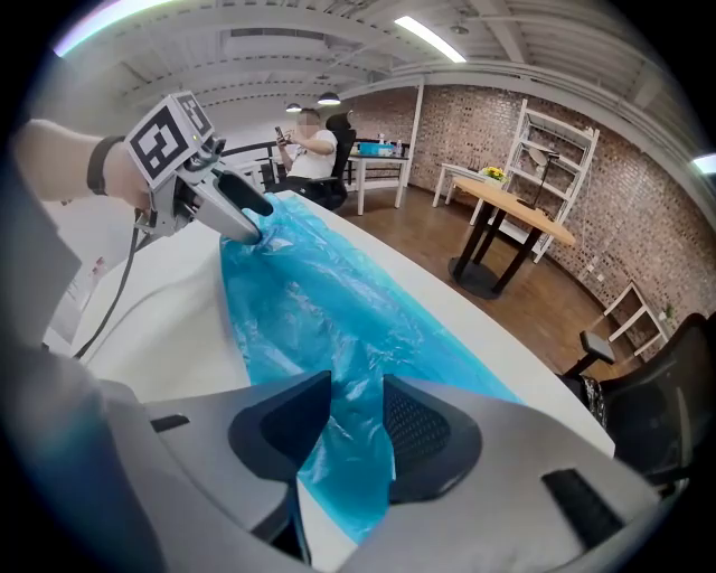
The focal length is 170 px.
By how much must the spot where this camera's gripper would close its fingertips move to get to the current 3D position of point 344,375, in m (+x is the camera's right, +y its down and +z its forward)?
(-0.004, 0.009, 0.008)

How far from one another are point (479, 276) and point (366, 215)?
1590 millimetres

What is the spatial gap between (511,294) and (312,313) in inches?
74.15

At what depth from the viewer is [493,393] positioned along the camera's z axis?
9.7 centimetres

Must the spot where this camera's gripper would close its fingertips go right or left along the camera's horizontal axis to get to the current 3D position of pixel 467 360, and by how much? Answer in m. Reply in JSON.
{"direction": "right", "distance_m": 0.095}

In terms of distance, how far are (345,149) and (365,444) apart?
64.60 inches

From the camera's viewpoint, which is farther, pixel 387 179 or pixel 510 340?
pixel 387 179

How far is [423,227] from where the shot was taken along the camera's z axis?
2.046 meters

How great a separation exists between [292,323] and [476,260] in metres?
1.885

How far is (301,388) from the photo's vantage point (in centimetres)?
8.2

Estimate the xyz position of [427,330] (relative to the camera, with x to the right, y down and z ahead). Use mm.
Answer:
(58, 35, 136)

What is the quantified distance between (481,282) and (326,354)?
66.16 inches

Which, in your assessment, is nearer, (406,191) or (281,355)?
(281,355)

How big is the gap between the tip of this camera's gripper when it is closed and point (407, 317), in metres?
0.067

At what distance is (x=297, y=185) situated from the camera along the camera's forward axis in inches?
43.91

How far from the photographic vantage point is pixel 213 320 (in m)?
0.134

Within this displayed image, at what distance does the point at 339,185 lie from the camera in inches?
50.23

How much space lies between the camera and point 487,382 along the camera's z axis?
0.343 feet

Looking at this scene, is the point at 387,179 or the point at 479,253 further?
the point at 387,179

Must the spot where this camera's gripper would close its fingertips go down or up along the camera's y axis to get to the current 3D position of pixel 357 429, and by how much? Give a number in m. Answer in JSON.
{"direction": "down", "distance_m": 0.035}

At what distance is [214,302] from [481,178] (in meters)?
3.022

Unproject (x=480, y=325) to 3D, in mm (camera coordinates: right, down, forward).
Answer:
(118, 35, 143)

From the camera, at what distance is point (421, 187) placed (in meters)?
3.397

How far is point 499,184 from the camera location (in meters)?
1.056

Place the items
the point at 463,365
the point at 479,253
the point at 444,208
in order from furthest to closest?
the point at 444,208
the point at 479,253
the point at 463,365

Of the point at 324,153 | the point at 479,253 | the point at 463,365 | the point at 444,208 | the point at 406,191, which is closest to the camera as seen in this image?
the point at 463,365

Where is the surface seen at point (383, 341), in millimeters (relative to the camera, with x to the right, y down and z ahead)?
(19, 41, 129)
